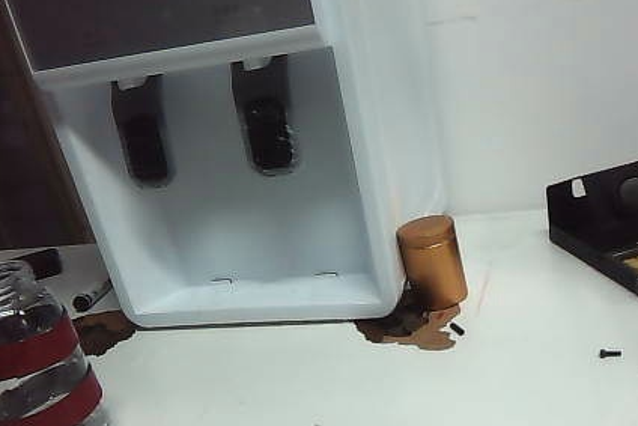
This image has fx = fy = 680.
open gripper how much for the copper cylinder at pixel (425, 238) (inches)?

I'd put it at 1.8 inches.

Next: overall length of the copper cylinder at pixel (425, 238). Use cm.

7.7 centimeters, roughly.

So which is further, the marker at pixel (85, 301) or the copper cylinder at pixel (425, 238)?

The farther one is the marker.

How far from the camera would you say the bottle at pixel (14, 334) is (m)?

0.394 meters or so.

